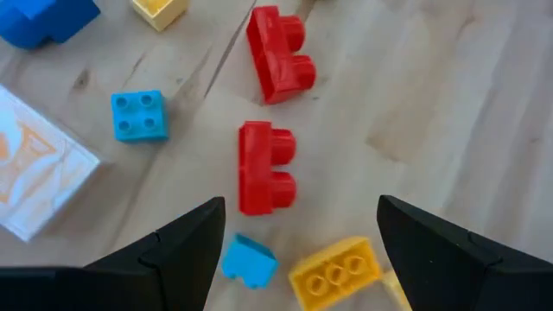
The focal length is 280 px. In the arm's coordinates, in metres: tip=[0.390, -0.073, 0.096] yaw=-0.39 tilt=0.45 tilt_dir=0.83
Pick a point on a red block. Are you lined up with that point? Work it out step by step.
Red block: at (265, 168)
Spot straight below the gripper: (274, 195)
Offset right in the picture ≈ -0.006 m
Offset up in the picture ≈ 0.018 m
Picture right, in the arm's axes = (cos(yaw), sin(yaw)) = (cos(-0.39), sin(-0.39)) = (0.925, -0.380)
Picture up, in the arm's axes = (-sin(yaw), cos(yaw)) = (0.380, 0.925)
Move = offset right × picture right + offset up × picture up = -0.006 × (0.925, -0.380) + 0.018 × (0.380, 0.925) = (0.001, 0.019) m
Goal = tip + move = (0.390, -0.073) + (0.001, 0.019) = (0.391, -0.054) m
Distance to move = √(0.001² + 0.019²) = 0.019 m
Lined up (within 0.02 m)? 0.019 < 0.02, so yes
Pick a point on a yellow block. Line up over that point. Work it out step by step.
Yellow block: at (335, 271)
Spot straight below the gripper: (274, 195)
Offset right in the picture ≈ 0.047 m
Offset up in the picture ≈ -0.056 m
Picture right, in the arm's axes = (cos(yaw), sin(yaw)) = (cos(-0.39), sin(-0.39)) = (0.925, -0.380)
Picture up, in the arm's axes = (-sin(yaw), cos(yaw)) = (0.380, 0.925)
Move = offset right × picture right + offset up × picture up = 0.047 × (0.925, -0.380) + (-0.056) × (0.380, 0.925) = (0.022, -0.070) m
Goal = tip + move = (0.390, -0.073) + (0.022, -0.070) = (0.412, -0.143) m
Distance to move = √(0.022² + (-0.070)²) = 0.073 m
Already lined up (within 0.02 m)? 0.073 ≥ 0.02, so no
